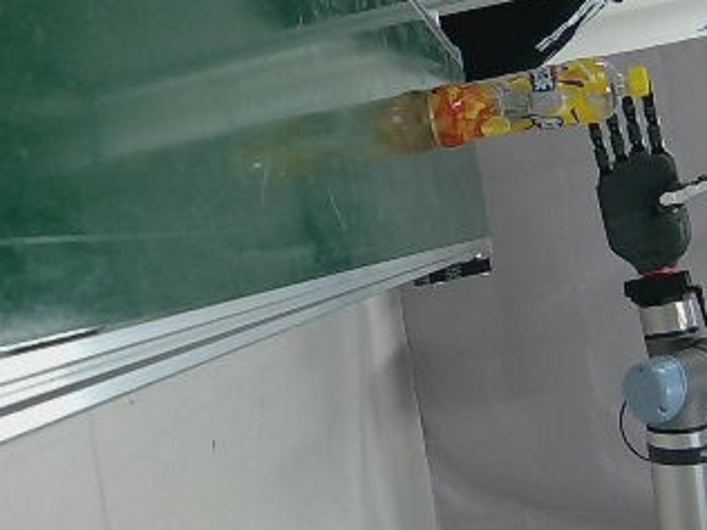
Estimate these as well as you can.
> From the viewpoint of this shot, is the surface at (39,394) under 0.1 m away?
No
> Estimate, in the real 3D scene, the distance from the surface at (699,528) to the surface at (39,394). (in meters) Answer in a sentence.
Between the surface at (699,528) and the surface at (39,394), the distance is 1.177 m.
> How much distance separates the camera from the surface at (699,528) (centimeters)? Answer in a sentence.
The surface at (699,528) has a depth from the camera of 126.9 cm.
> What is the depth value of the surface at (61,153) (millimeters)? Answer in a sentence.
The estimated depth of the surface at (61,153) from the camera is 263 mm.
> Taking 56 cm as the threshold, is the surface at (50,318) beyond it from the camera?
No
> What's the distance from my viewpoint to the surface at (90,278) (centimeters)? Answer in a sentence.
Seen from the camera, the surface at (90,278) lies at a depth of 27.0 cm.
